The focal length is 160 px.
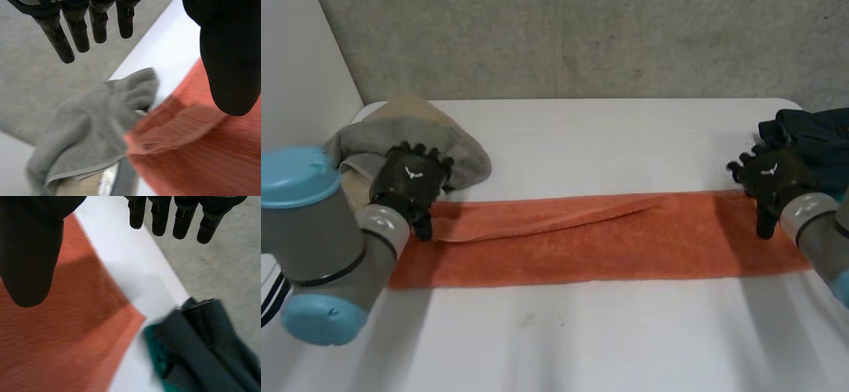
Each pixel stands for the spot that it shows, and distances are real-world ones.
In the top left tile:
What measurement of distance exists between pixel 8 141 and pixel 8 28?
371mm

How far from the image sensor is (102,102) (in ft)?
0.854

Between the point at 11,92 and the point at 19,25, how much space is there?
22.2cm

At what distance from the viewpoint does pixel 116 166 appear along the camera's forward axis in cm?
25.6

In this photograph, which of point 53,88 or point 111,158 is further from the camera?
point 53,88

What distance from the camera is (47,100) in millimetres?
594

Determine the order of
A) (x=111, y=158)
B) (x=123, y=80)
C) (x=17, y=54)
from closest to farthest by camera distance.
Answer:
(x=111, y=158) → (x=123, y=80) → (x=17, y=54)

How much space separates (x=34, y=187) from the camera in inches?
11.67

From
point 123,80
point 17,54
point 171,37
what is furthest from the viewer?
point 17,54

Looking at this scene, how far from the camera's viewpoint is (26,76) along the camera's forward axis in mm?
551

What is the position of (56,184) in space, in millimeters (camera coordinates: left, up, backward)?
(139, -158, -295)

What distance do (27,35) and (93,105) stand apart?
1.437 ft

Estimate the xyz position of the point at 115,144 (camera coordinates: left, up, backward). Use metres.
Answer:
(0.025, -0.072, -0.257)

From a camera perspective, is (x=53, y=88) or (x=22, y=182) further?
(x=53, y=88)

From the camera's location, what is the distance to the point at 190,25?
1.280ft

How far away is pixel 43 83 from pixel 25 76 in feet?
0.198

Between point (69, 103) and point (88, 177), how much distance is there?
0.462ft

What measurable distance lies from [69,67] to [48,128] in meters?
0.331

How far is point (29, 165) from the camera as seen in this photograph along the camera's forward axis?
30.6 centimetres

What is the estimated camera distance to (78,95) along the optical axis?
0.308m

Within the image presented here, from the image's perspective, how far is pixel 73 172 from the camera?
0.889ft

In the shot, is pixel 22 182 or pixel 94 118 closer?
pixel 94 118

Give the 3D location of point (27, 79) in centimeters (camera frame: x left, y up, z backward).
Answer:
(36.2, 6.8, -55.4)
